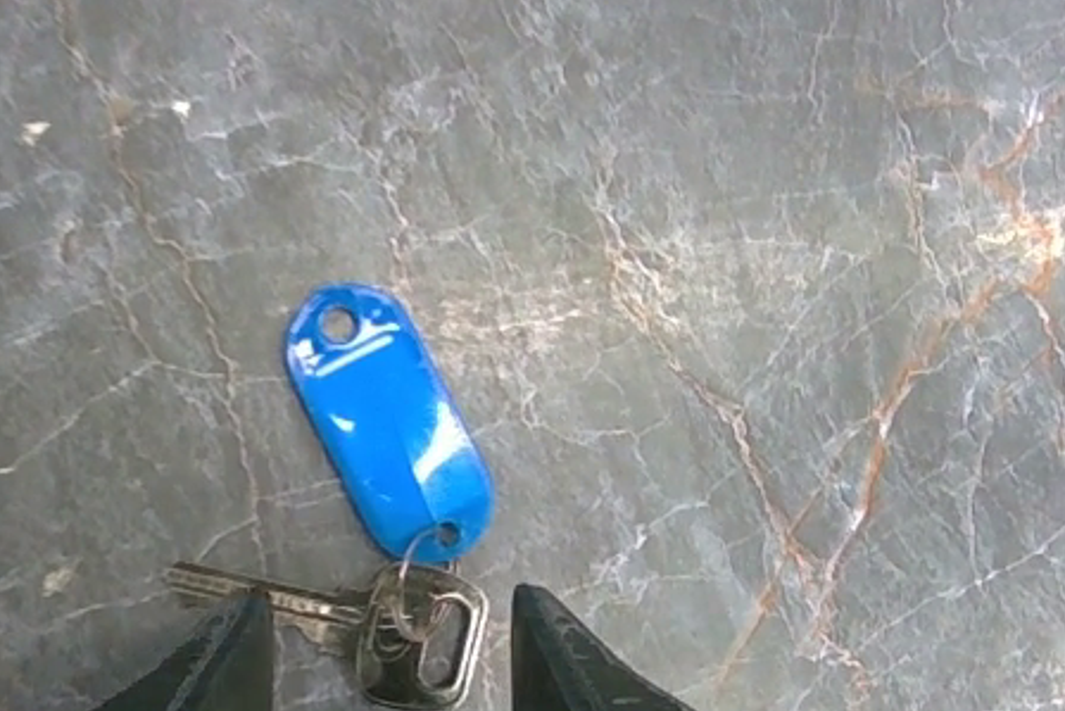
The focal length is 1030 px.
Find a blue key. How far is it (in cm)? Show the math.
Position in the image: (360, 367)
Endpoints: (320, 288), (455, 558)
Size in pixels = sqrt((455 - 320)^2 + (558 - 288)^2) = 302 px
Real size ≈ 5.0 cm
Distance from the camera = focal length * real size / size in pixels = 1030 * 5.0 / 302 = 17.1 cm
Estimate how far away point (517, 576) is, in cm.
17.6
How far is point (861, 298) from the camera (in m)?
0.19
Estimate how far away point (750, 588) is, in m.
0.18
